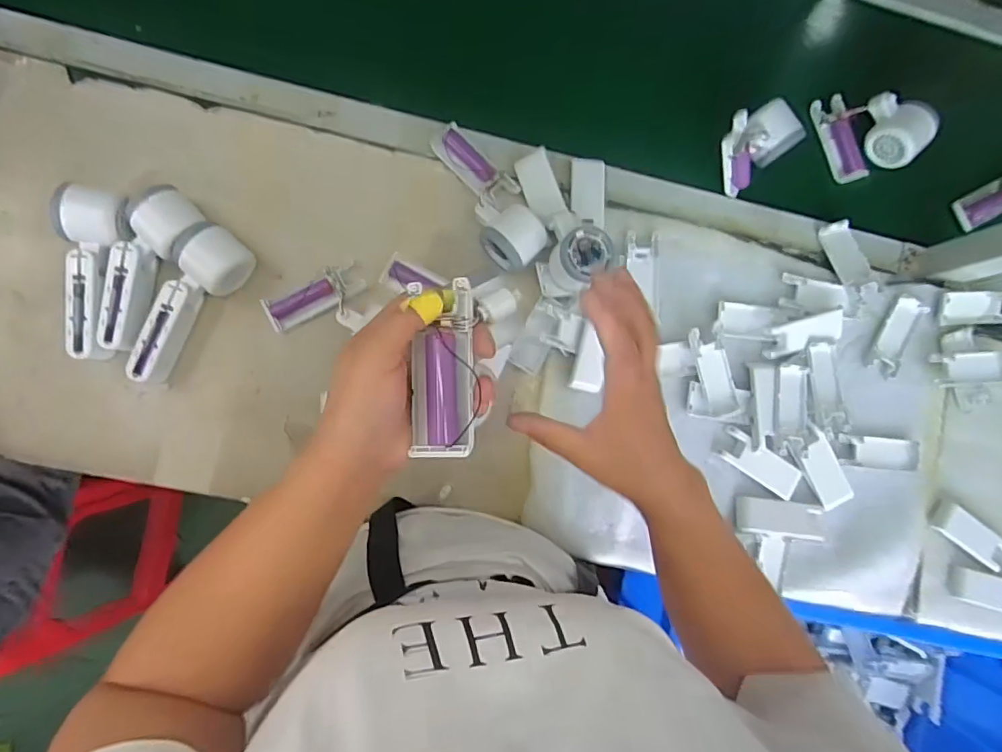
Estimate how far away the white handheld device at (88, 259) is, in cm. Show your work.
Edges: (86, 185), (97, 360)
Physical span: about 17.1 cm
Span in pixels = sqrt((97 - 86)^2 + (360 - 185)^2) = 175 px
Focal length: about 540 px
Distance from the camera = focal length * physical span / span in pixels = 540 * 17.1 / 175 = 52.8 cm
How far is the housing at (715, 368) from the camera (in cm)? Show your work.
Edges: (698, 328), (695, 416)
Physical span: about 10.0 cm
Span in pixels = sqrt((698 - 695)^2 + (416 - 328)^2) = 88 px
Distance from the camera = focal length * physical span / span in pixels = 540 * 10.0 / 88 = 61.4 cm
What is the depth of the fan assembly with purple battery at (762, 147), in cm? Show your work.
Edges: (724, 192), (802, 124)
Physical span: about 11.7 cm
Span in pixels = sqrt((802 - 724)^2 + (192 - 124)^2) = 103 px
Distance from the camera = focal length * physical span / span in pixels = 540 * 11.7 / 103 = 61.3 cm
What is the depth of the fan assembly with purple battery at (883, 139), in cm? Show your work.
Edges: (810, 118), (940, 118)
Physical span: about 15.7 cm
Span in pixels = 940 - 810 = 130 px
Distance from the camera = focal length * physical span / span in pixels = 540 * 15.7 / 130 = 65.2 cm
